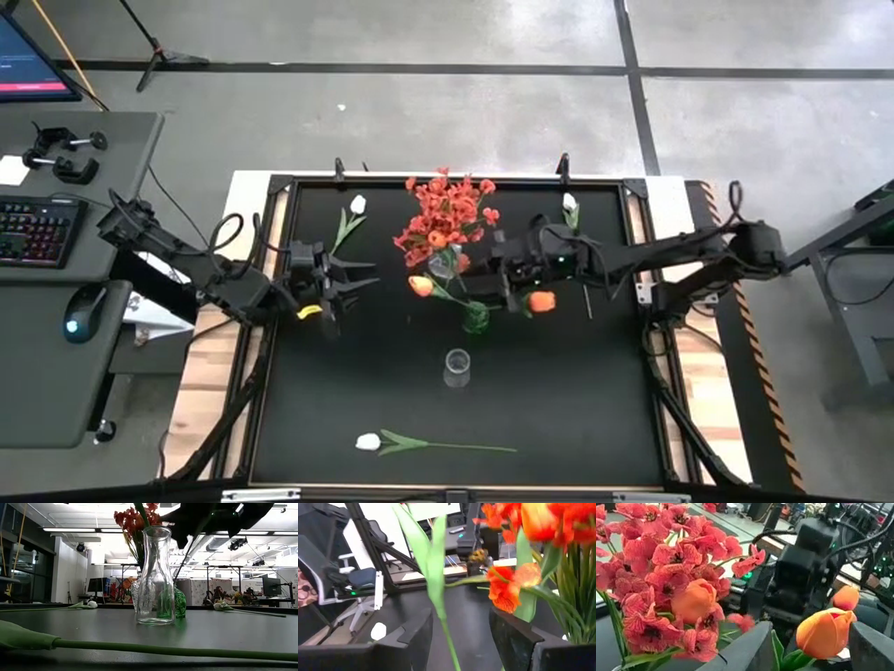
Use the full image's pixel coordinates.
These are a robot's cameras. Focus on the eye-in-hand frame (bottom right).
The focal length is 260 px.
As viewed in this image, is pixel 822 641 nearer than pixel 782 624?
Yes

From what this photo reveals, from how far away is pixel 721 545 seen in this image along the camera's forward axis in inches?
9.74

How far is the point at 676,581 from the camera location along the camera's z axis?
209mm

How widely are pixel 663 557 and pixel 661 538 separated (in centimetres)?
2.4

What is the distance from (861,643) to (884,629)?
6.898 feet

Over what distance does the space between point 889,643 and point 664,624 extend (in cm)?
13.7

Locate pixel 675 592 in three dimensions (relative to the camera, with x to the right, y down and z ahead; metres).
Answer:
(-0.051, 0.005, 0.207)

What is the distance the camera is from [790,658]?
0.288m

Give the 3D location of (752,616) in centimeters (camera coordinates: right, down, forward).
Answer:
(1.1, 3.7, 33.6)

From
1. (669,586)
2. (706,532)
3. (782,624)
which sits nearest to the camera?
(669,586)

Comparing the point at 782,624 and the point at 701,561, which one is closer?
the point at 701,561

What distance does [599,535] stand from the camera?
26.1cm

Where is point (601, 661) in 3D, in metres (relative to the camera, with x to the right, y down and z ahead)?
(-0.244, 0.130, 0.500)

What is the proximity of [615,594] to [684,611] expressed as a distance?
7.8 centimetres

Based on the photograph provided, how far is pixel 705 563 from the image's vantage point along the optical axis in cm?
23.1

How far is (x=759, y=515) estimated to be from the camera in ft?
18.351

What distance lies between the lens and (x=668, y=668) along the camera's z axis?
53.3cm

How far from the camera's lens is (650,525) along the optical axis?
23.8 cm

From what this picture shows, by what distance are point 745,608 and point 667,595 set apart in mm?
146

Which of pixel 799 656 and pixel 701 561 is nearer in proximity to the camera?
pixel 701 561

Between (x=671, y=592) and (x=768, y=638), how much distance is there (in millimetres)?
133

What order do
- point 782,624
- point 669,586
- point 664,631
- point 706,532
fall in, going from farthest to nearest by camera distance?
point 782,624 > point 706,532 > point 669,586 > point 664,631

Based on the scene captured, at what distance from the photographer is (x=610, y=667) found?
1.624ft
